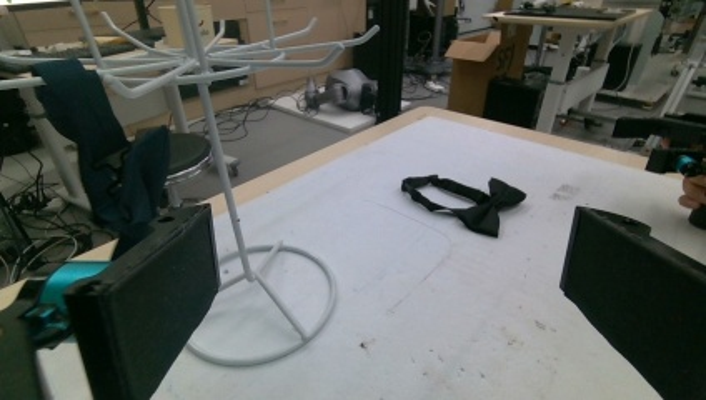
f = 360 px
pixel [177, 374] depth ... 26.1 cm
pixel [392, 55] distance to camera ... 147.0 cm
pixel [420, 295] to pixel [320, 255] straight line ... 10.8 cm
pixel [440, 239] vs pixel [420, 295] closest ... Pixel [420, 295]
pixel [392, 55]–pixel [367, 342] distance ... 138.5 cm
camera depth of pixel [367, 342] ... 28.3 cm
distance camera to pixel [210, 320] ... 30.0 cm
